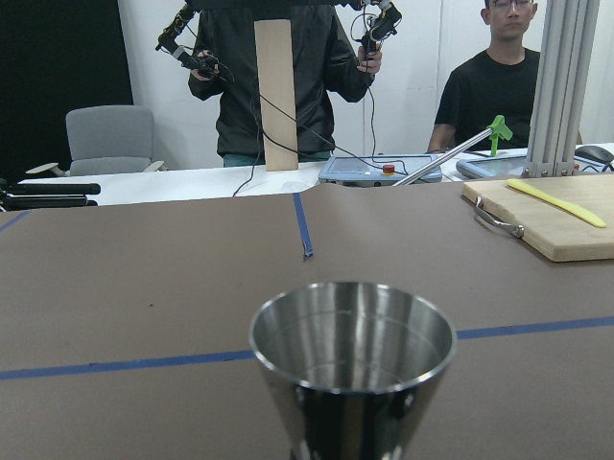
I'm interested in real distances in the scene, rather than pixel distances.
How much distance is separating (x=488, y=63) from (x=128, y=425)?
1.889 meters

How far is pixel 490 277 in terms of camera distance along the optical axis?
1.342ft

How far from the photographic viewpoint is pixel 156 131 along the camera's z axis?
2.439m

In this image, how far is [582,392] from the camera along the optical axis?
0.267m

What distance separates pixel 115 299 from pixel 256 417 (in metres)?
0.209

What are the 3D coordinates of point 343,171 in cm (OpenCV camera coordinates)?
(9.1, -15.4, 111.6)

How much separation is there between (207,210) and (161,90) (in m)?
1.970

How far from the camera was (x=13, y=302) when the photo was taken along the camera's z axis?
1.341 ft

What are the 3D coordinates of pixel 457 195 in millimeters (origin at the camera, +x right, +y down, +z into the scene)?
(214, -52, 640)

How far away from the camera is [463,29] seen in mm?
2427

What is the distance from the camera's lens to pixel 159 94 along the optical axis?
7.761 feet

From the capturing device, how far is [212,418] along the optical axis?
0.263 m

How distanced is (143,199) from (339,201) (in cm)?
61.7

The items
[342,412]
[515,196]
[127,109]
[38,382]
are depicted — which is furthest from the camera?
[127,109]

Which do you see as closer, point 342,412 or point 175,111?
point 342,412

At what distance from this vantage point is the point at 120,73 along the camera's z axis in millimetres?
2189

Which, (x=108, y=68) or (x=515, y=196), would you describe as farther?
(x=108, y=68)

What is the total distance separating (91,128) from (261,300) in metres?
2.118

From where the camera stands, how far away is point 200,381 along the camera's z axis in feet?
0.962

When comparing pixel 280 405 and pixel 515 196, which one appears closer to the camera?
pixel 280 405

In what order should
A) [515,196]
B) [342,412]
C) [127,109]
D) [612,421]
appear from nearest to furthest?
[342,412]
[612,421]
[515,196]
[127,109]

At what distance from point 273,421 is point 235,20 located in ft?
4.856

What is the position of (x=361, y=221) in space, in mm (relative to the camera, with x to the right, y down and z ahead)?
(67, -13, 559)
